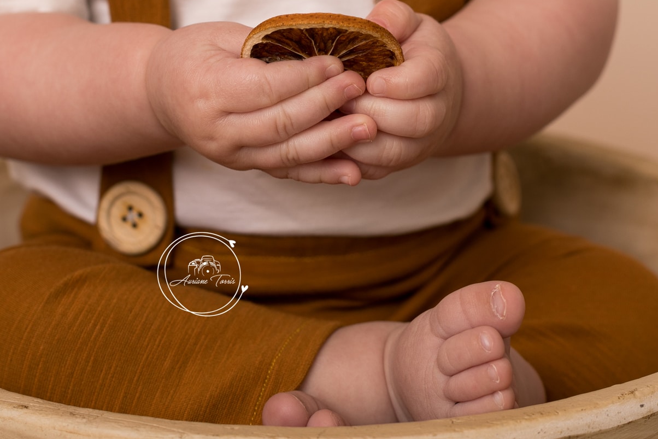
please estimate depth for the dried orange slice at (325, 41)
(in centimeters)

Roughly 46.9 cm from the viewpoint.

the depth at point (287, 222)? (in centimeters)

Depth: 63.0 cm.

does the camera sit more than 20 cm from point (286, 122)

Yes

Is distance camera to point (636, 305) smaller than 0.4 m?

No

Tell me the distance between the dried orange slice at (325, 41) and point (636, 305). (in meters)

That's roughly 0.245 m.

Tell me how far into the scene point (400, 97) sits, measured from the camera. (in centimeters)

That's 48.7 cm.

